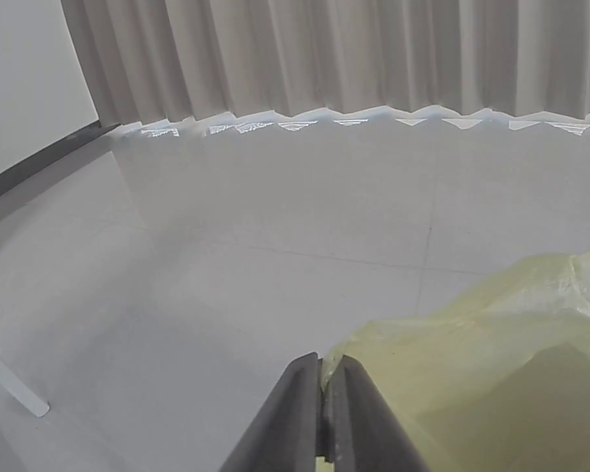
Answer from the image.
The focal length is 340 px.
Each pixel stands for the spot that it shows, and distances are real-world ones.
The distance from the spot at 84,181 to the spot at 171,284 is 88.4 cm.
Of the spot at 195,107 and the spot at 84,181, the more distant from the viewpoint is the spot at 195,107.
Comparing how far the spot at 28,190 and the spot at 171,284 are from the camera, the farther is the spot at 28,190.
